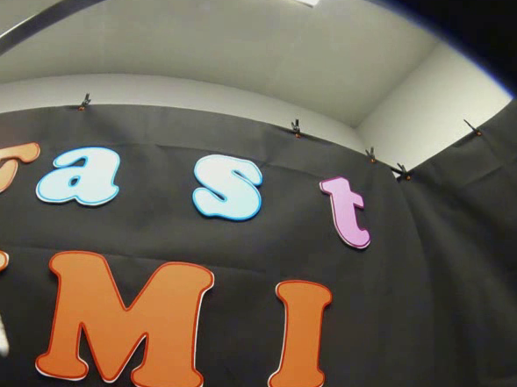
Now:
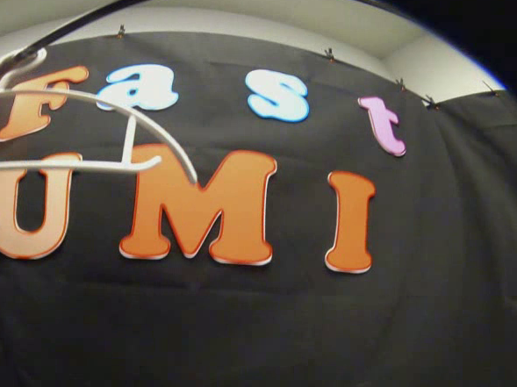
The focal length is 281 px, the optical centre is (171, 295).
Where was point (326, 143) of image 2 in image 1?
[276, 243]
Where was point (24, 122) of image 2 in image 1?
out of view
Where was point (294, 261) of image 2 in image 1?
out of view
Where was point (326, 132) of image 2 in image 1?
[279, 228]
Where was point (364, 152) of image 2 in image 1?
[321, 249]
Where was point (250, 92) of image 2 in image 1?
[197, 184]
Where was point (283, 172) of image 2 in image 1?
[222, 286]
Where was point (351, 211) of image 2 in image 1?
[301, 326]
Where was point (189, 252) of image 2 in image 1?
[108, 377]
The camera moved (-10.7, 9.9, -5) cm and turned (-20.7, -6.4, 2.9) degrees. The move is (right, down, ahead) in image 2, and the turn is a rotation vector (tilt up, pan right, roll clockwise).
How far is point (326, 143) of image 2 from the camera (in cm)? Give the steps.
Match in image 1: (276, 243)
Lens distortion: too large to triangulate
Depth: about 58.7 cm
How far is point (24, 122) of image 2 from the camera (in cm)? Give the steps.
Match in image 1: out of view, so can't triangulate
Depth: about 61.2 cm
